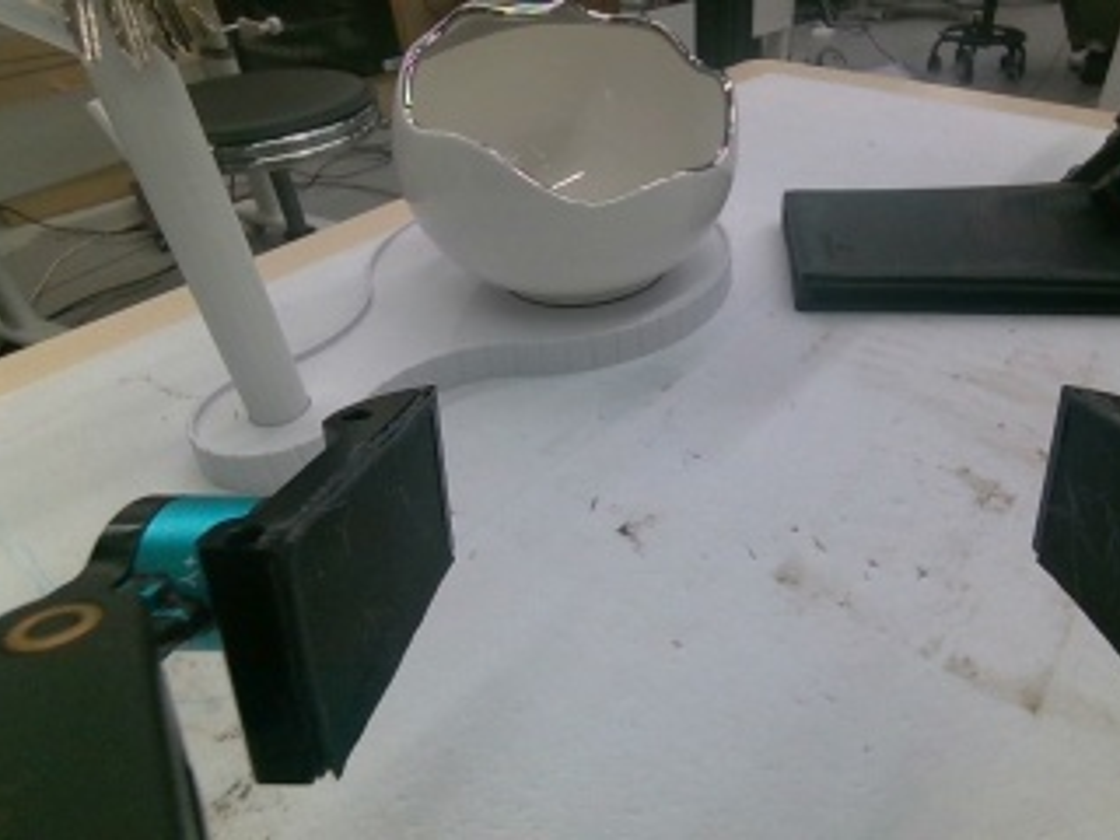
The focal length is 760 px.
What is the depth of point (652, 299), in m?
0.321
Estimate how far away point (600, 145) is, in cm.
34.9
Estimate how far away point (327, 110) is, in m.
1.000
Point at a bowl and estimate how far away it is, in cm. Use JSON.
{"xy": [565, 127], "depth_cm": 34.5}
